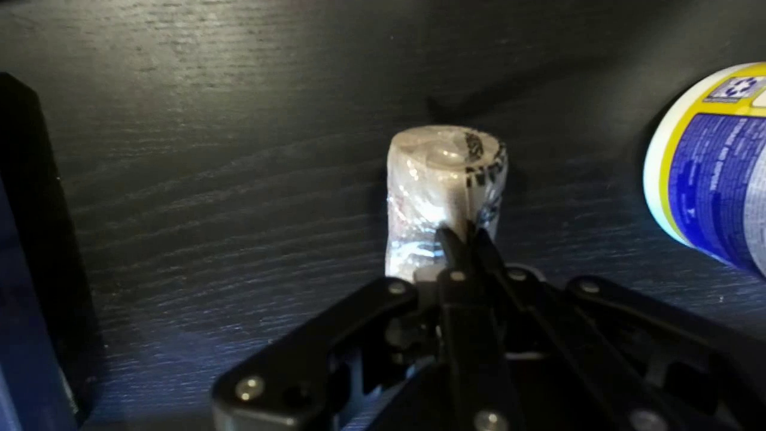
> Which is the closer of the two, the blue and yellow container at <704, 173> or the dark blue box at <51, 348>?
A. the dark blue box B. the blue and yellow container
B
